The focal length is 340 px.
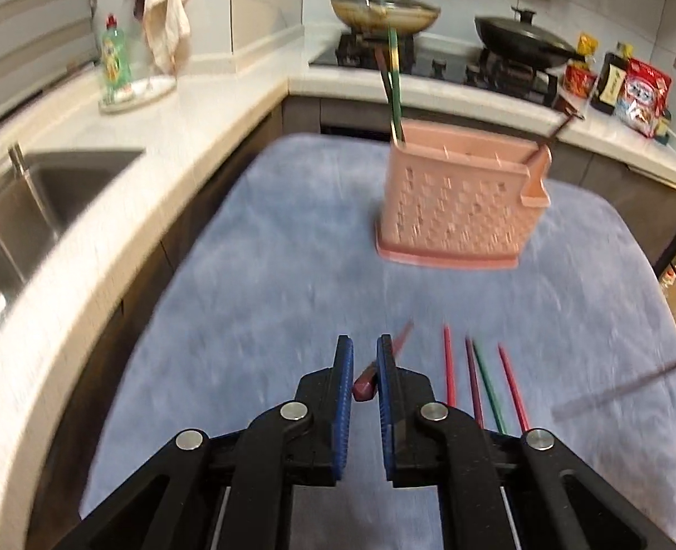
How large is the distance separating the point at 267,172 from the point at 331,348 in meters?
0.314

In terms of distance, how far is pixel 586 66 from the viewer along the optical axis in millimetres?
860

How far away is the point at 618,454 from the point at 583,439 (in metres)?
0.055

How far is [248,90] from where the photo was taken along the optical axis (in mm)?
622

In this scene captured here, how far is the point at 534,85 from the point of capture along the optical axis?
0.783m

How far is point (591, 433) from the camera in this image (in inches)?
9.80

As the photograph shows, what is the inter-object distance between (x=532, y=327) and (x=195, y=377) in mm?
353

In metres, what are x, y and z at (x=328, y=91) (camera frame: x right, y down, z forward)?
(-0.027, -0.416, 0.701)

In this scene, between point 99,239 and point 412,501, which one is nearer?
point 412,501

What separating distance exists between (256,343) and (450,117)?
0.662 metres

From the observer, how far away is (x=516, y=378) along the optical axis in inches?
11.70

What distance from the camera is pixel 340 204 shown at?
1.504 feet

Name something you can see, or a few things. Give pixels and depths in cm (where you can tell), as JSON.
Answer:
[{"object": "dark red chopstick", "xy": [398, 340]}, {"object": "blue cloth", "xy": [274, 284], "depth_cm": 36.4}, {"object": "steel sink", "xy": [35, 184]}]

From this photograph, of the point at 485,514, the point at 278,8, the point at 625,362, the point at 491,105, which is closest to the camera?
the point at 485,514

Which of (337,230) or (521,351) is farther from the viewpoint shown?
(337,230)

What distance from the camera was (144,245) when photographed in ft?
1.156

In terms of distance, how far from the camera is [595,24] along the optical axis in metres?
0.753

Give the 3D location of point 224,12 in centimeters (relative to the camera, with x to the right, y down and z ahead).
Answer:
(-27.6, -59.2, 58.5)
